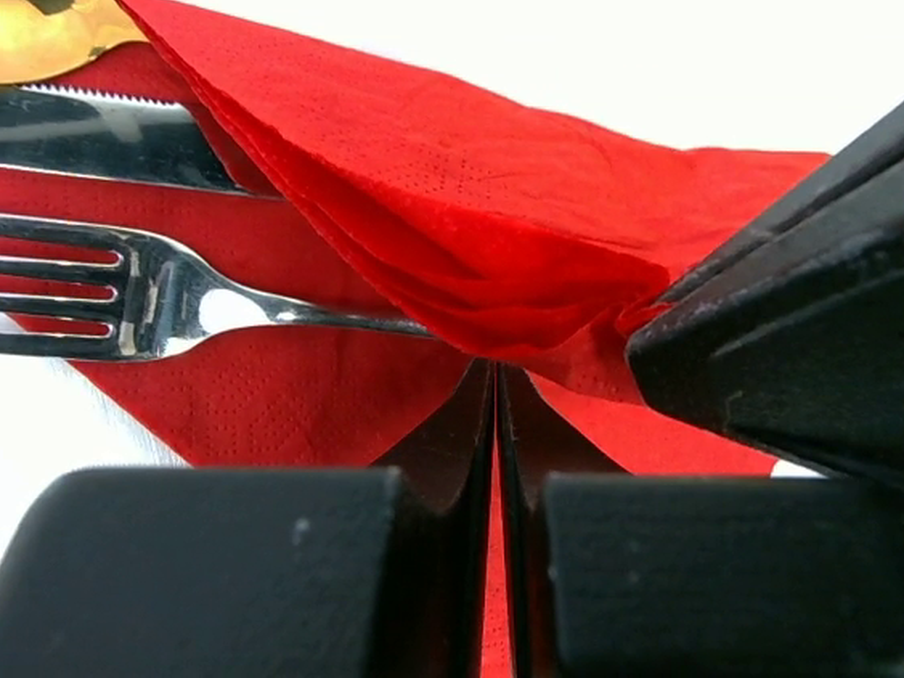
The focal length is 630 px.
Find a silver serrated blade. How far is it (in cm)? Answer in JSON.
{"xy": [52, 130], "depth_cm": 12.1}
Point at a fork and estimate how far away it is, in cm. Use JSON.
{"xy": [171, 301], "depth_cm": 12.8}
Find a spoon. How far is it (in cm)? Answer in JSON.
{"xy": [57, 18], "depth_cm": 11.8}
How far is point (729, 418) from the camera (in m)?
0.071
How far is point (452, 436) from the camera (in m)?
0.096
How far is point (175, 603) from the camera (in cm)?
3.1
